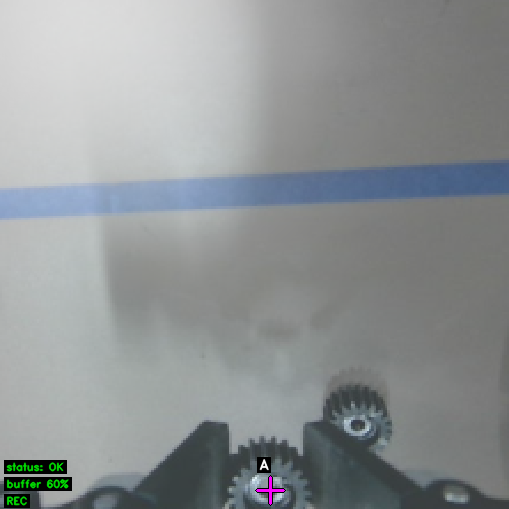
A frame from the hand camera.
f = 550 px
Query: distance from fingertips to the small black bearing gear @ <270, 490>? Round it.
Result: roughly 2cm
